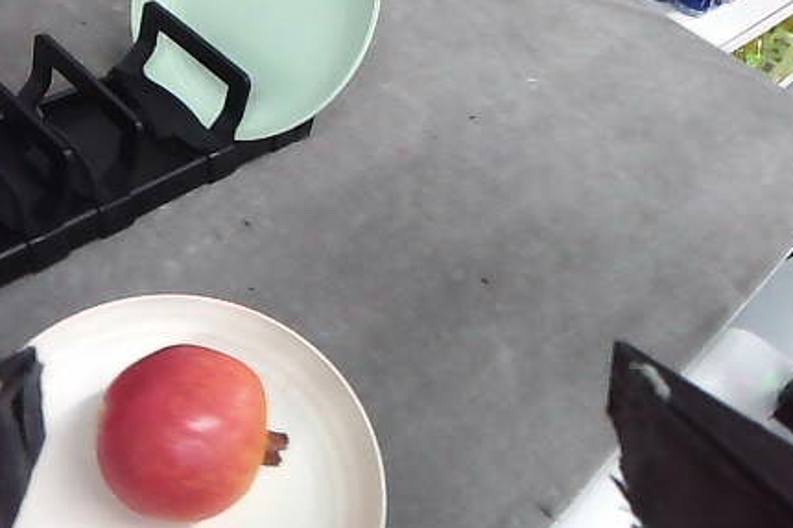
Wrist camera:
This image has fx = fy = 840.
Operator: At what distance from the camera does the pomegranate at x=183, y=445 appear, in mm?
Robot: About 370 mm.
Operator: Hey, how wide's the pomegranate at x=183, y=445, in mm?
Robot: About 83 mm.
